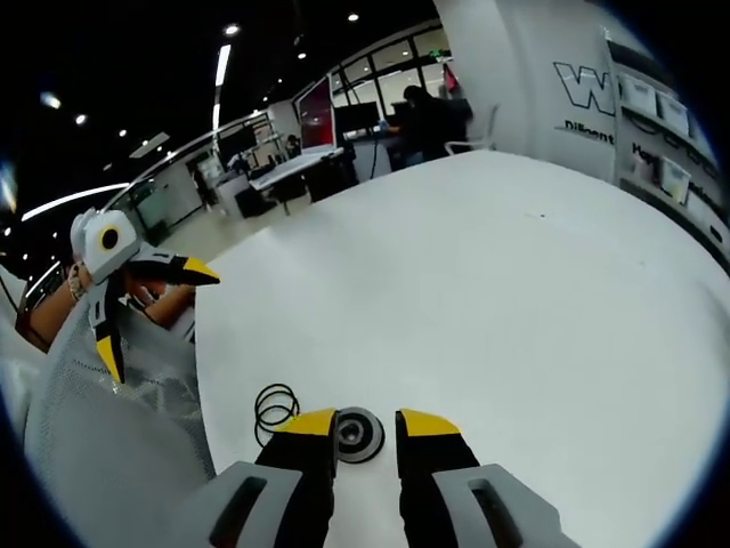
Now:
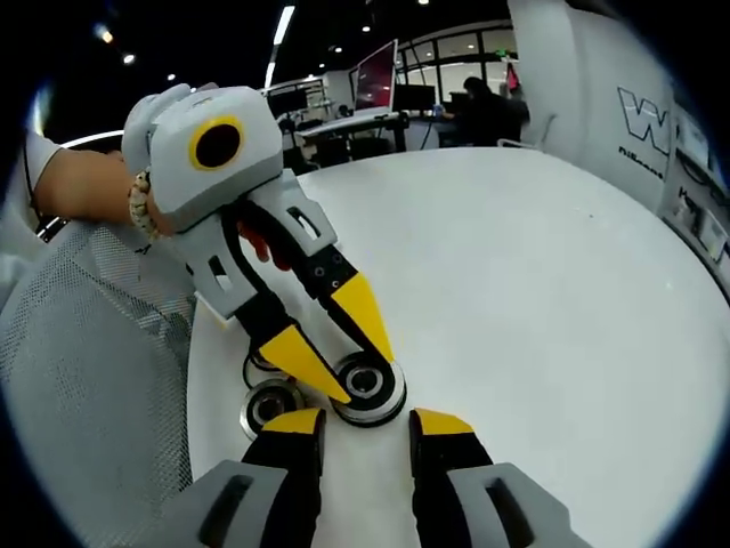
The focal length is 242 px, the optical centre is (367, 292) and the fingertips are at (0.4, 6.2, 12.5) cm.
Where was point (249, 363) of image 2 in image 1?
[258, 428]
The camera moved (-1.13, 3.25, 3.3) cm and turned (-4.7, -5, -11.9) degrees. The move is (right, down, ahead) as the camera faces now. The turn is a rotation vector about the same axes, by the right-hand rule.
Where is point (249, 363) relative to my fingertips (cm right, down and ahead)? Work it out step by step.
In image 1: (258, 428)
Lens distortion: too large to triangulate
Depth by eye ≈ 15.6 cm
Right of the camera ≈ -8.6 cm
Down from the camera ≈ 5.2 cm
Offset = (right, down, depth) - fingertips = (-8.6, 5.2, 15.6) - (0.4, 6.2, 12.5) = (-9.0, -1.0, 3.1) cm
Between the fingers? no
